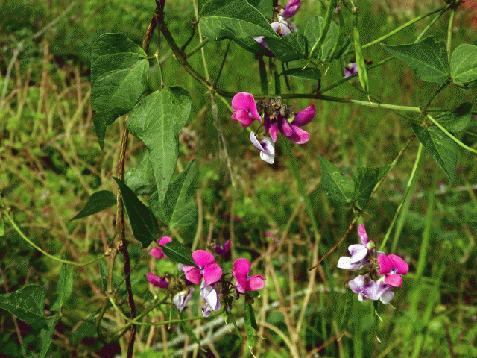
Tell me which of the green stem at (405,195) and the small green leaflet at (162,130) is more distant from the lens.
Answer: The green stem, by depth.
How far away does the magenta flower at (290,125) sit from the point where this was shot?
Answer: The magenta flower at (290,125) sits about 26.4 cm away.
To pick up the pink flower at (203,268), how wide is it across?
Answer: My estimate is 1.8 cm.
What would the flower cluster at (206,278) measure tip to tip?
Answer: Somewhere around 5.5 cm.
